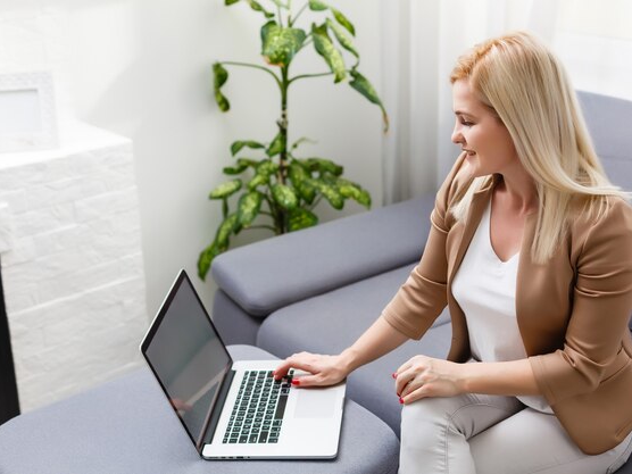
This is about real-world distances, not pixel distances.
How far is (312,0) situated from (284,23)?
1.09 feet

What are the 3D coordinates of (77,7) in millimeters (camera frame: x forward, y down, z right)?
(2512, -607, -629)

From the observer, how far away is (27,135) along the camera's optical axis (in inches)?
93.1

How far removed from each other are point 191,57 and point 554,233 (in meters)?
1.53

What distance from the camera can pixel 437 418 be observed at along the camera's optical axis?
5.16 feet

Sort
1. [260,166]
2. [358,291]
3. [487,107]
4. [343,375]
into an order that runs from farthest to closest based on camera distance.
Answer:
1. [260,166]
2. [358,291]
3. [343,375]
4. [487,107]

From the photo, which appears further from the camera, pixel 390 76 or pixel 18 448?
pixel 390 76

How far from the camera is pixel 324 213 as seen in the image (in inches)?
128

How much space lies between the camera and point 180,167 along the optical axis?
2846 mm

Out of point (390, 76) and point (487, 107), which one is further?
point (390, 76)

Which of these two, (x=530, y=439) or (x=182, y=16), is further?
(x=182, y=16)

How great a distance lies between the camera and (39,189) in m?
2.34

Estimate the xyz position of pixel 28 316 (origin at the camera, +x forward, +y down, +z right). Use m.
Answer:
(2.42, 0.20, -0.73)

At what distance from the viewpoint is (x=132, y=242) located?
2568mm

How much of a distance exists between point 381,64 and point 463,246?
147cm

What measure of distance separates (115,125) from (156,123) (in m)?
0.13

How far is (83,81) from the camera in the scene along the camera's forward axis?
2578mm

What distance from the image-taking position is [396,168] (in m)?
3.12

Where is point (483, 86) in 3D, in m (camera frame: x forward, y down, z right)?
(1.51, -0.24, 0.27)

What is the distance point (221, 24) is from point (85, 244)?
793mm

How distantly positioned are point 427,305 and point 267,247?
814 millimetres

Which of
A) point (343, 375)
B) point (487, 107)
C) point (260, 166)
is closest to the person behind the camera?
point (487, 107)

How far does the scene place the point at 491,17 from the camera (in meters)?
2.63
